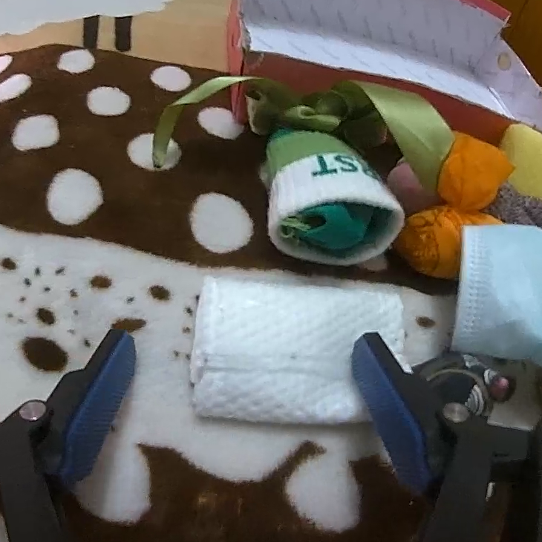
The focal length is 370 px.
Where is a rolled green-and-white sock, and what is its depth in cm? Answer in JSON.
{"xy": [329, 213], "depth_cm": 12.8}
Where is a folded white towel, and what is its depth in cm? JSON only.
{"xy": [292, 352], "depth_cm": 10.6}
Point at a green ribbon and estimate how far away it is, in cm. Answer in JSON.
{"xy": [401, 122], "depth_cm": 12.6}
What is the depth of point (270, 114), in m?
0.174
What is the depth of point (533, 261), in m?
0.111
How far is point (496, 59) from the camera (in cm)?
28.5
